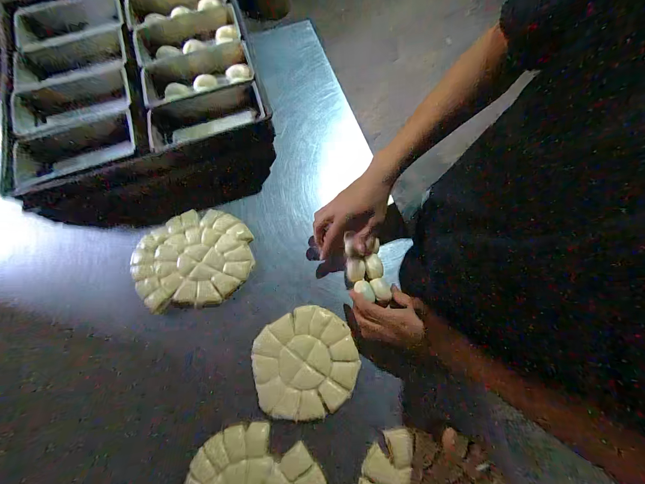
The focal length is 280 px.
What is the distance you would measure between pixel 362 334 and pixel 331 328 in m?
0.05

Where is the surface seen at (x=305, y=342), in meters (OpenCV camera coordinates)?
(-0.028, 0.167, 0.472)

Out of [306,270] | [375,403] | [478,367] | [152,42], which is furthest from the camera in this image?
[152,42]

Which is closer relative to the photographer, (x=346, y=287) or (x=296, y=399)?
(x=296, y=399)

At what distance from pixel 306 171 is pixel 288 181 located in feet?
0.16

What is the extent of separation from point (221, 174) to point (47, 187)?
27.1 cm

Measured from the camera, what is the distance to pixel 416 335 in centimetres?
43.6

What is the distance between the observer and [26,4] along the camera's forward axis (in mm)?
560

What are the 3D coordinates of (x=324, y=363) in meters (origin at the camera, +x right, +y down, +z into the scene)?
(0.004, 0.197, 0.464)

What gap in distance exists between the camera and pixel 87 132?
514 mm

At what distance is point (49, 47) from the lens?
0.56 metres

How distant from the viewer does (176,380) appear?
1.490 feet

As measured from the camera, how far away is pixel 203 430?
43.6 cm

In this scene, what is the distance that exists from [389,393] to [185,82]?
700mm

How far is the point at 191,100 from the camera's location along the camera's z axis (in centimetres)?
52.4

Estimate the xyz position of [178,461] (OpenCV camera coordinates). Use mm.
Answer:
(-214, 326, 423)

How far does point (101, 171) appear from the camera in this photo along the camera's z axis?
48.2 cm

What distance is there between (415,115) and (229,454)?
0.60 meters

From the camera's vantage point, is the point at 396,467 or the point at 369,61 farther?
the point at 369,61

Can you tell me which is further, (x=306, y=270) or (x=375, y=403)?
(x=306, y=270)

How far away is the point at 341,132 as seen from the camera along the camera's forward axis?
658mm

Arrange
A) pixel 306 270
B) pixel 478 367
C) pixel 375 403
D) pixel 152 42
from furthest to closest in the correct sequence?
1. pixel 152 42
2. pixel 306 270
3. pixel 375 403
4. pixel 478 367

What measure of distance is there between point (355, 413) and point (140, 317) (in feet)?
1.28
